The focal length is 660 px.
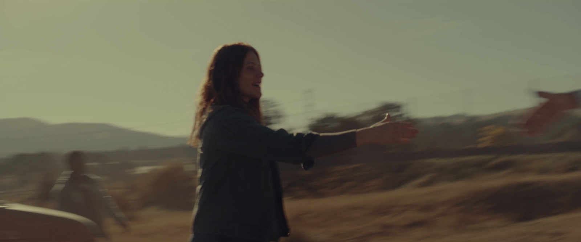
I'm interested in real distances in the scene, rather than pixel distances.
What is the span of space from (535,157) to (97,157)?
1790 cm

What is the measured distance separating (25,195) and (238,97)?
1883cm

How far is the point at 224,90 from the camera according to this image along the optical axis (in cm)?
265

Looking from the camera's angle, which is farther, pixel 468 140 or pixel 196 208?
pixel 468 140

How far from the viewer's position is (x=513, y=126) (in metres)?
18.2

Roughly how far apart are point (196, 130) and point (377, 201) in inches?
408

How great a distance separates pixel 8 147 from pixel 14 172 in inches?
62.5

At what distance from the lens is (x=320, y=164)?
20.0 metres

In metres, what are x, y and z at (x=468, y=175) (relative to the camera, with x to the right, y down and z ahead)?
(4.20, 1.29, 15.71)

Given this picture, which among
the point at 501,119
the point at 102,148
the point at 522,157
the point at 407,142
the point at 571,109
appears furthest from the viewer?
the point at 102,148

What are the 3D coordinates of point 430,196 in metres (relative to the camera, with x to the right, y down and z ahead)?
(2.57, 1.39, 12.24)

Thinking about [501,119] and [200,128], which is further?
[501,119]

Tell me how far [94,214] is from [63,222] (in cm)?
230

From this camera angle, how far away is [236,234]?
2.45m

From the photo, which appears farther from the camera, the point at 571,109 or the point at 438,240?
the point at 438,240

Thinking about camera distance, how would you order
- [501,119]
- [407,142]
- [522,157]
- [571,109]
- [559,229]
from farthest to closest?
[501,119]
[522,157]
[559,229]
[571,109]
[407,142]

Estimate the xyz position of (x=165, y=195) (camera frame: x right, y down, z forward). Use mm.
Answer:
(-3630, 2154, 19219)

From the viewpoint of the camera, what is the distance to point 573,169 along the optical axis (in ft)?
46.5

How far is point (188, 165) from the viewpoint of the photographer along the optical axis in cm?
2108

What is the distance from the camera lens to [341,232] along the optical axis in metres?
10.8

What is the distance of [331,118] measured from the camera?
22.2 meters

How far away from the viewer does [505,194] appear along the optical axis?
11.3 metres

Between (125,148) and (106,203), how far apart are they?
23.0 metres
